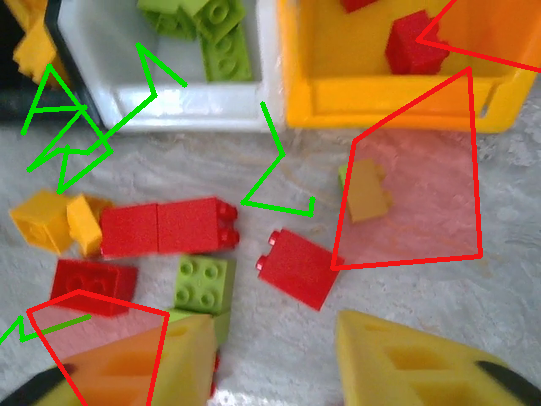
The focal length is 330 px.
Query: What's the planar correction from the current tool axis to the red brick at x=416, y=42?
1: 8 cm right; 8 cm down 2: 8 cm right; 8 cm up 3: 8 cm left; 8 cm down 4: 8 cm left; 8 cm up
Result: 2
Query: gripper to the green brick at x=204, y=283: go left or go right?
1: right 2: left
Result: 2
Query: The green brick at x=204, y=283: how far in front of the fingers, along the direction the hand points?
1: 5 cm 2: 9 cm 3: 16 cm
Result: 2
